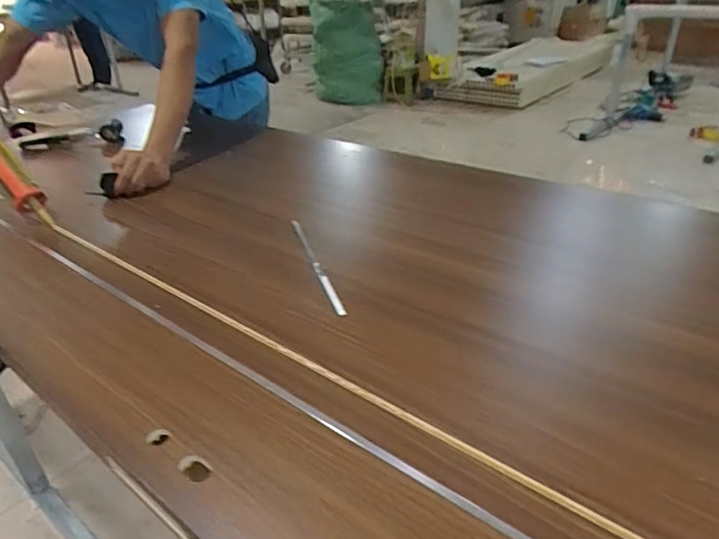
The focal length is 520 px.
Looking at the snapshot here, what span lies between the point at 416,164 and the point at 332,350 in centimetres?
61.4

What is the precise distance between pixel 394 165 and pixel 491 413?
665 mm

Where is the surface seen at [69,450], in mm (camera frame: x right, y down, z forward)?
(-833, 520, 1430)

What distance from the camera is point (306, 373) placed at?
1.806ft

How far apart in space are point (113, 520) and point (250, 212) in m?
0.942

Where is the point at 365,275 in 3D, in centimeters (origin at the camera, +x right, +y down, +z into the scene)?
(0.8, 0.8, 74.2)

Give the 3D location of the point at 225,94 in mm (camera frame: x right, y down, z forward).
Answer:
(-411, -536, 1559)

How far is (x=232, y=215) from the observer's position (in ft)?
3.078

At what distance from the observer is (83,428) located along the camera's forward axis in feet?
1.651

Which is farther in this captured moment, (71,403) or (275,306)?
(275,306)

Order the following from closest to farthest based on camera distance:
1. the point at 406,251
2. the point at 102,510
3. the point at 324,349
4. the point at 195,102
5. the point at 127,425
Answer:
1. the point at 127,425
2. the point at 324,349
3. the point at 406,251
4. the point at 102,510
5. the point at 195,102

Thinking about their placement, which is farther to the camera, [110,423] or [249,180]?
[249,180]

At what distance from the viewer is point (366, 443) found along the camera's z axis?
472mm

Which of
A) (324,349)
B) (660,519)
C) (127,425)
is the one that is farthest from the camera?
(324,349)

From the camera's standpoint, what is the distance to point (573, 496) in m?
0.426

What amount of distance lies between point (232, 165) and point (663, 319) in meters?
0.889

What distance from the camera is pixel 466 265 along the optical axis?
0.752m

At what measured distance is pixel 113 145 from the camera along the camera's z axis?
4.269 feet

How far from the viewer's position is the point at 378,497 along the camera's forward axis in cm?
42.6

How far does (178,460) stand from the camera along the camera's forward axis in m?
0.458

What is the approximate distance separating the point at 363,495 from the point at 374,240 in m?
0.454

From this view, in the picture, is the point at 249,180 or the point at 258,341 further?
the point at 249,180

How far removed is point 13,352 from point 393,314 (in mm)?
467
